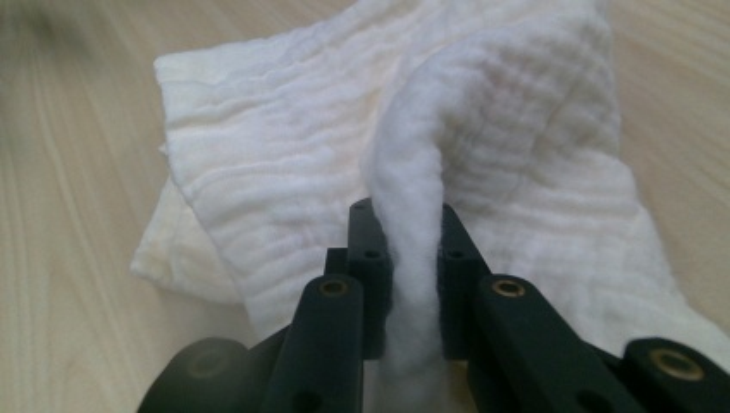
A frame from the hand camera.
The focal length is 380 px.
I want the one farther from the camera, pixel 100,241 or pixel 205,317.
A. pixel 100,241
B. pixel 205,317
A. pixel 100,241
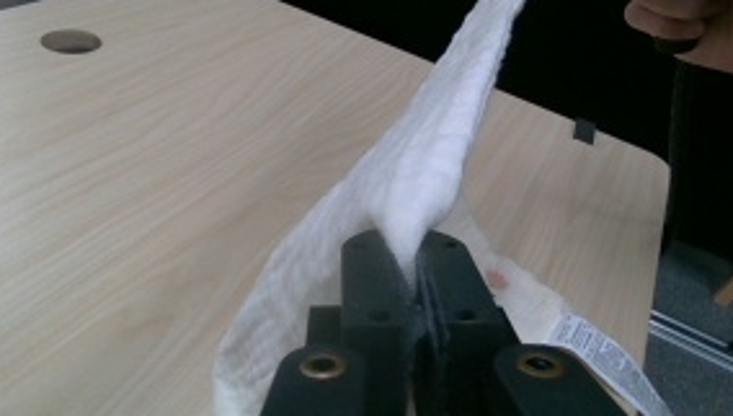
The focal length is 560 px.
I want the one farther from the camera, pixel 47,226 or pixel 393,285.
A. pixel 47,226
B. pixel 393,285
A. pixel 47,226
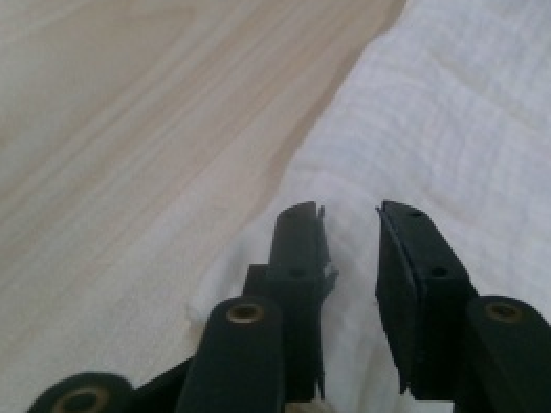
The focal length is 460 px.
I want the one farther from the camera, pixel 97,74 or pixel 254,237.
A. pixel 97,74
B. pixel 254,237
A. pixel 97,74
